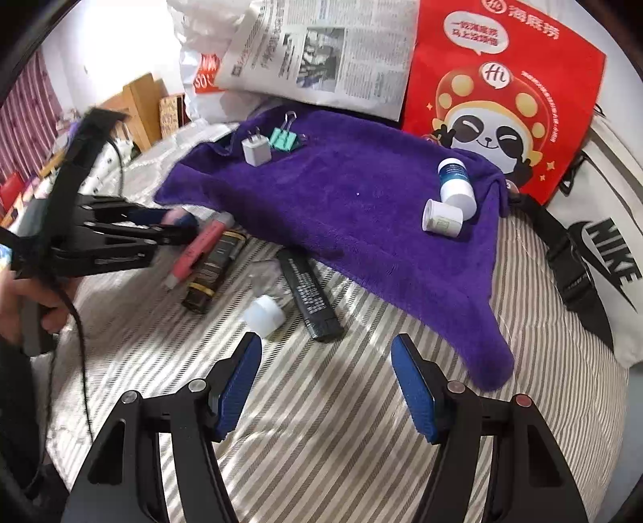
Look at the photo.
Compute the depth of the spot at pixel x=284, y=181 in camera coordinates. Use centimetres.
25.0cm
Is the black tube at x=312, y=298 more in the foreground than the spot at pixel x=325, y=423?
nope
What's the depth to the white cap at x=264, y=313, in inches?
6.0in
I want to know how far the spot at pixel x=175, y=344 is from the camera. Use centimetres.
15.4cm
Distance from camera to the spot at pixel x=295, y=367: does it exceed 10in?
nope
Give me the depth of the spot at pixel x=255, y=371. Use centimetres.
9.9cm
